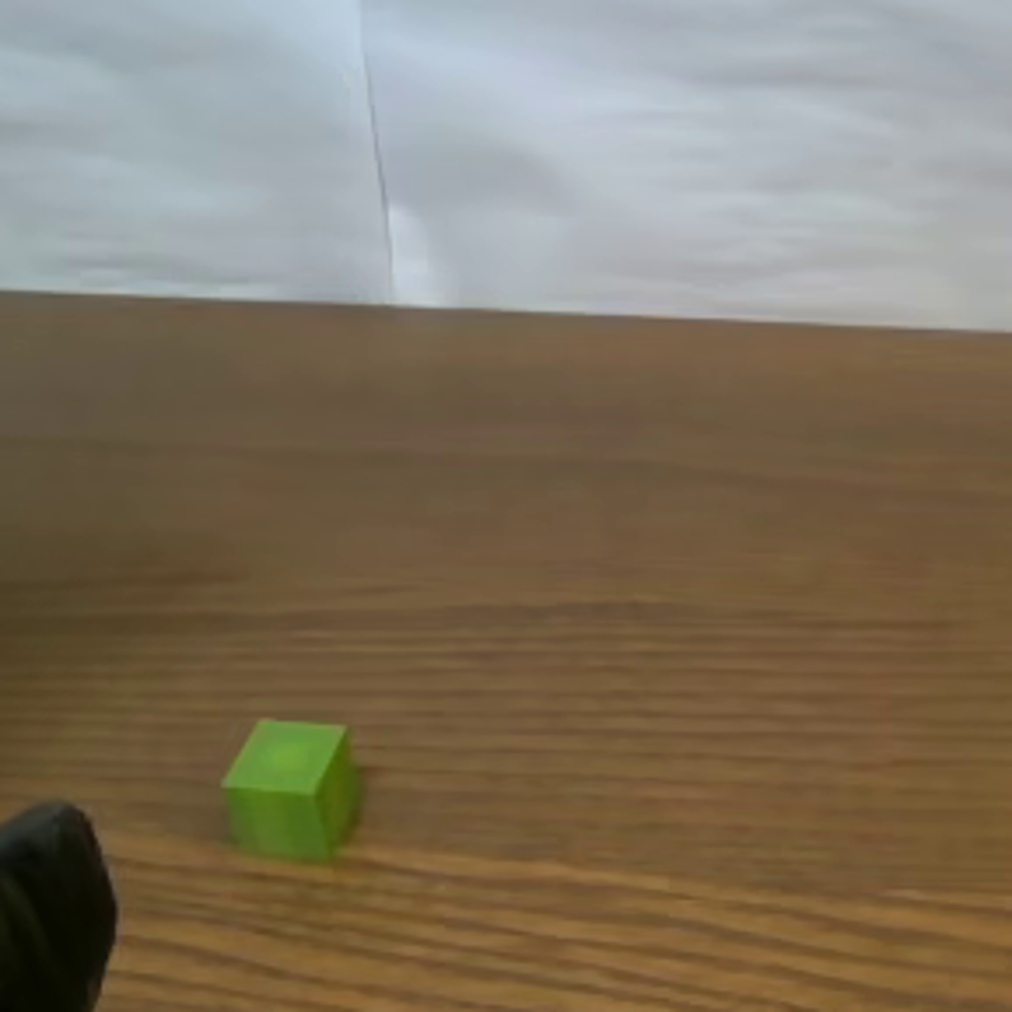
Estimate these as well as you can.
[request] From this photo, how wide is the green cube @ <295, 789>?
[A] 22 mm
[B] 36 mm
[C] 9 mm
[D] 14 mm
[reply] B
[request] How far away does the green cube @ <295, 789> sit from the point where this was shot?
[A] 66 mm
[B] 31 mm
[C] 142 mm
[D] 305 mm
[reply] D
